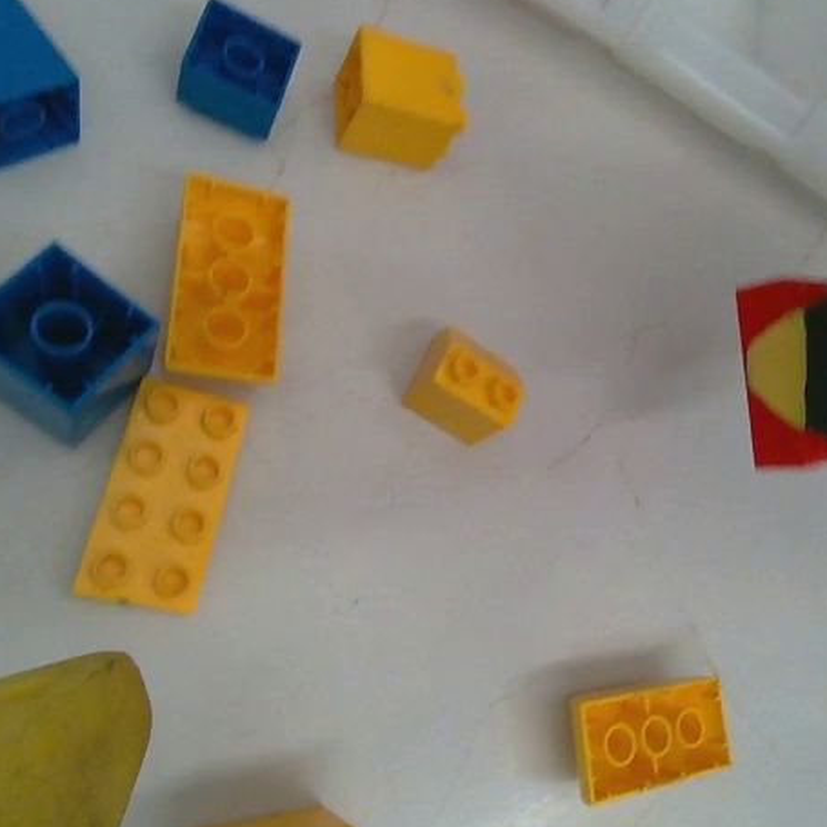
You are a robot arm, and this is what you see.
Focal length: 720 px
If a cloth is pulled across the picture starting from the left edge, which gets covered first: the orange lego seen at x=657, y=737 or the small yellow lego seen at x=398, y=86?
the small yellow lego
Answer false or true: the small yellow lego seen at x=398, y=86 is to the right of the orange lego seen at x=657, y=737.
false
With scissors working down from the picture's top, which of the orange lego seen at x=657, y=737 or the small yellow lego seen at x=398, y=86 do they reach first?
the small yellow lego
